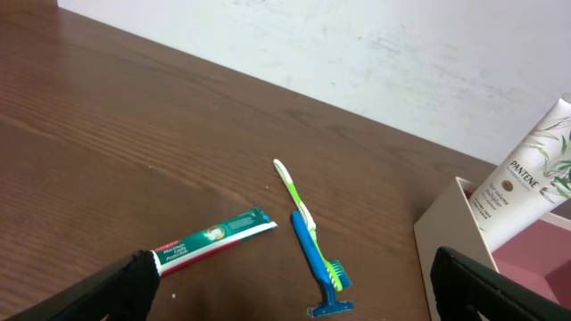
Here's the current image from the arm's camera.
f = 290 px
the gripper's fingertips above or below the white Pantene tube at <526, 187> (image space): Below
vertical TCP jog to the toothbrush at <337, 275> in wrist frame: 14.4 cm down
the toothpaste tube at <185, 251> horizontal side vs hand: Left
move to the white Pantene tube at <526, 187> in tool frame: 20.7 cm to the right, 5.8 cm down and 14.3 cm forward
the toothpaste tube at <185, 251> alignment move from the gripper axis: 8.4 cm to the left and 9.7 cm down
